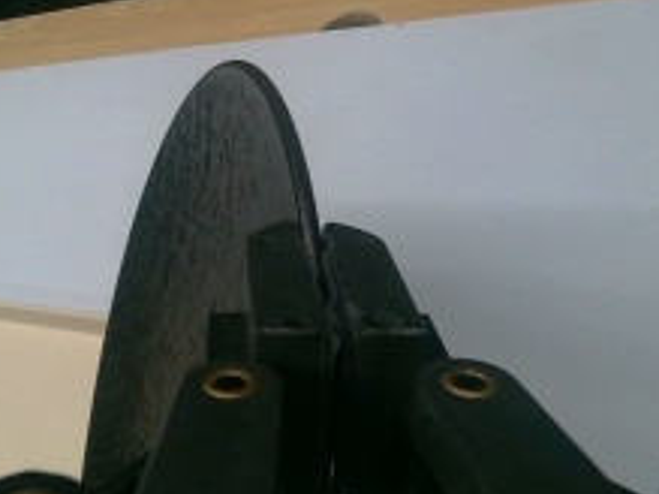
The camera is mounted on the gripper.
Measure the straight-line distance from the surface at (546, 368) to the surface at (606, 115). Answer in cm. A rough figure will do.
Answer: 14 centimeters
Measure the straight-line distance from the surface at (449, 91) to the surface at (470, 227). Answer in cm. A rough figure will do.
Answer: 9 centimeters
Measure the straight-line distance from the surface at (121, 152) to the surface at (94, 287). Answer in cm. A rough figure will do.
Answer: 11 centimeters
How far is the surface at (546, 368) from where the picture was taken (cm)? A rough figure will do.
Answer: 29 centimeters
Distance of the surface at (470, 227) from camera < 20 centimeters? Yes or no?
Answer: no
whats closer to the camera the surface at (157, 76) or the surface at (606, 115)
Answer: the surface at (606, 115)
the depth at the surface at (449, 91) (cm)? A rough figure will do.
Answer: 38 centimeters
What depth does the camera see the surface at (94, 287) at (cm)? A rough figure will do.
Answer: 39 centimeters
